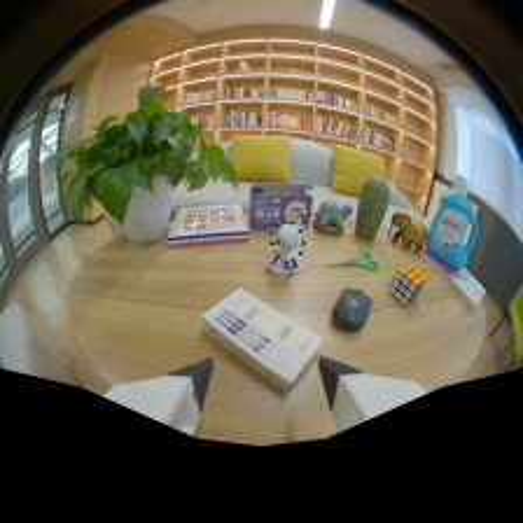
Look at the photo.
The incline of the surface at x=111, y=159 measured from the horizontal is 89 deg.
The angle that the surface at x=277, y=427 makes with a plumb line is 90 deg.
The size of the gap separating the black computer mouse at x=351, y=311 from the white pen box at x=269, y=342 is 0.047 metres.
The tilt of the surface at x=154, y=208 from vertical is 17 deg.
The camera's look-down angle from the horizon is 34 deg.
